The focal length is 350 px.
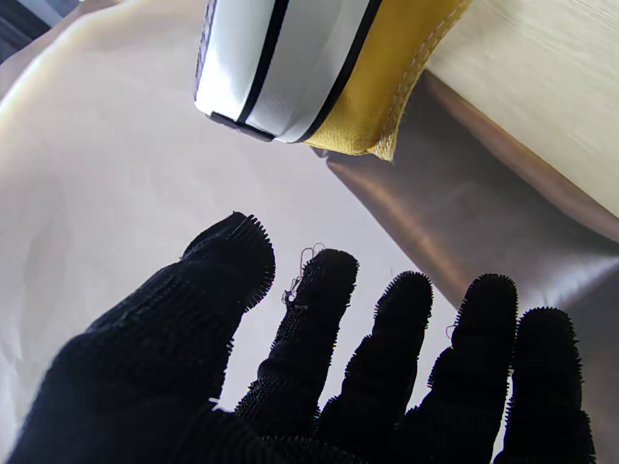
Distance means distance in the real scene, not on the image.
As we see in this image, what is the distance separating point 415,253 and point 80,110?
2.630 feet

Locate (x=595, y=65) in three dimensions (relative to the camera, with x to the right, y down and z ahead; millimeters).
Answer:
(241, -141, 284)

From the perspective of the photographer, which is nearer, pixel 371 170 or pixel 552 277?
pixel 552 277

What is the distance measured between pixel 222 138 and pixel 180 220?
170 mm

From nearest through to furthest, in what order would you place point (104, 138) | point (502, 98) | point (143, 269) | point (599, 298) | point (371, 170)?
point (599, 298), point (502, 98), point (371, 170), point (143, 269), point (104, 138)

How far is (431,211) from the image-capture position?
0.48 m

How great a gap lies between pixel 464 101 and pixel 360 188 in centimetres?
20.0

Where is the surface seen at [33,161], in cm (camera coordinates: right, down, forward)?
(-60.5, -15.4, 81.8)

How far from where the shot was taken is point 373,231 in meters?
0.51

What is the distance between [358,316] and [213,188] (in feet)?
1.15

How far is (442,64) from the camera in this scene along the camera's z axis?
50.9 centimetres

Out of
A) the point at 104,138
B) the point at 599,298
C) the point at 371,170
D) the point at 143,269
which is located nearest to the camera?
the point at 599,298

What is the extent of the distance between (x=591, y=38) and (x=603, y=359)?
1.022 feet

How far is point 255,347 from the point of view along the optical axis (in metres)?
0.50

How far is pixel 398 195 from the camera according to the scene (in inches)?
20.04

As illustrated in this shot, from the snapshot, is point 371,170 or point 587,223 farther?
point 371,170

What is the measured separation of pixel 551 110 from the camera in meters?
0.37

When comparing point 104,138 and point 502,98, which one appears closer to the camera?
point 502,98

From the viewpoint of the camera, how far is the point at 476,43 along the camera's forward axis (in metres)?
0.41

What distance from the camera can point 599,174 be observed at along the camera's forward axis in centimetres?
35.8

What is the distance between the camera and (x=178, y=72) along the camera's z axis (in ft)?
2.52

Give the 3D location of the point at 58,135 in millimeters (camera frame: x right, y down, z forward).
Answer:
(-551, -213, 821)

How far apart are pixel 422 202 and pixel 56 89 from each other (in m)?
0.89
